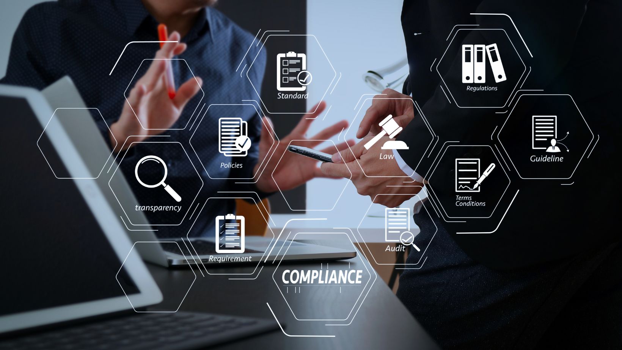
**What depth would a depth sensor at the camera report for the laptop at (124,194)? In cm, please. Tell me briefly.**
Somewhere near 58.0 cm.

**Tell me how far it is between the orange pen at (168,67) and the laptop at (124,194). In cm, please. Tell me briefly.**
It comes to 17.9 cm.

**Which one's further back, the point at (517,294) or the point at (49,58)? Tell me briefly.**
The point at (49,58), I'd say.

**For this image, is the orange pen at (168,67) less than 140 cm away from the camera? (yes/no)**
yes

**What's the as-the-crow-flies distance from the point at (456,151) to the point at (49,58)? In cm, please. Tell me briefly.**
approx 59.3 cm

**So which is further, the point at (2,93) or the point at (456,151)? Tell me briefly.**
My answer is the point at (456,151).

